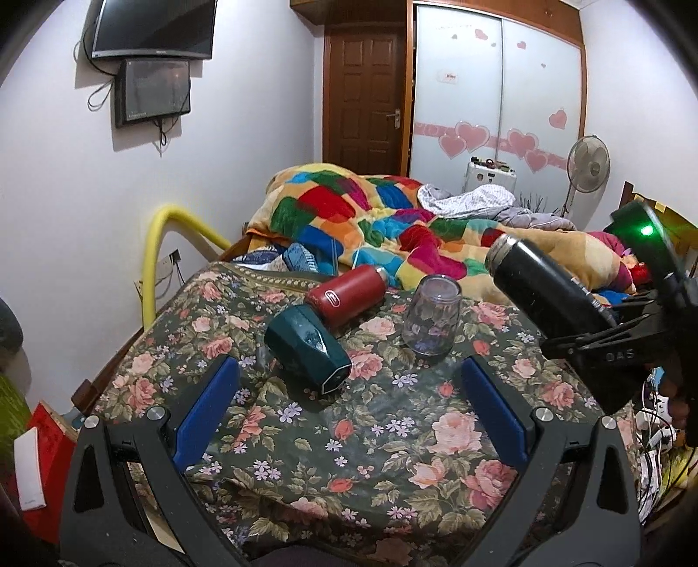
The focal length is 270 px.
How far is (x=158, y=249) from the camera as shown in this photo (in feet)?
3.252

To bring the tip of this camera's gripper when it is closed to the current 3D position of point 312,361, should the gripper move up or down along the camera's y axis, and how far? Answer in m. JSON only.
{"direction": "down", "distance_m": 0.047}

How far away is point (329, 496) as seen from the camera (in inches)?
7.33

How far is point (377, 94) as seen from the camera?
2.220 metres

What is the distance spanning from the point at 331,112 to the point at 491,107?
1.633 m

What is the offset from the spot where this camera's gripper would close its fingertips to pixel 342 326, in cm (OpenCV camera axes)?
(-0.9, 2.9, 24.4)

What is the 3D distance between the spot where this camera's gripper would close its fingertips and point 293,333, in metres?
0.158

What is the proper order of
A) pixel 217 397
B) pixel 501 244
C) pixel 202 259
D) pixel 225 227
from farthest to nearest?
pixel 225 227, pixel 202 259, pixel 501 244, pixel 217 397

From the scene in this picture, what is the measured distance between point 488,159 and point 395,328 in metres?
1.875

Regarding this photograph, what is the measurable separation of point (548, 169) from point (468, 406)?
2314mm

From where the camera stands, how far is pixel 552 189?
5.576ft

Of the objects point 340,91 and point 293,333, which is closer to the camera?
point 293,333

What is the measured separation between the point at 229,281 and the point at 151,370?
0.952ft

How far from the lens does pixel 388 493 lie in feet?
0.616

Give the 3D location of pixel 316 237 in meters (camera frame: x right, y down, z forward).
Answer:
(-0.086, -0.114, 0.695)

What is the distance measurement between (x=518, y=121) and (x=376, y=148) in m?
1.464

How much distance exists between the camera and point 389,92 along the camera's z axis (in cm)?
217.0

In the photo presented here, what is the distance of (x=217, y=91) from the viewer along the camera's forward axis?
112.4cm

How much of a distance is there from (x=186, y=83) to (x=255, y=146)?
2.793 feet

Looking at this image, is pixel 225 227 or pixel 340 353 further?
pixel 225 227

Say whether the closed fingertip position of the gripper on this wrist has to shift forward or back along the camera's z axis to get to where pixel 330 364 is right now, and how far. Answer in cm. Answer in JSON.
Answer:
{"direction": "forward", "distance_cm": 12.9}

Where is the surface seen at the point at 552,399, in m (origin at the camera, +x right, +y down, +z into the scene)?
(0.259, 0.152, 0.245)

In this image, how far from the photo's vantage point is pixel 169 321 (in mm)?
431

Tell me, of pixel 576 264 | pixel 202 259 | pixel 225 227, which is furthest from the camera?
pixel 225 227

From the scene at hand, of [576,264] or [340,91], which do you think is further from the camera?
[340,91]

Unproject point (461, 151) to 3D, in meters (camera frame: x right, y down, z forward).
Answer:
(0.899, -1.037, 1.839)

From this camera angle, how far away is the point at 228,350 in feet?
1.209
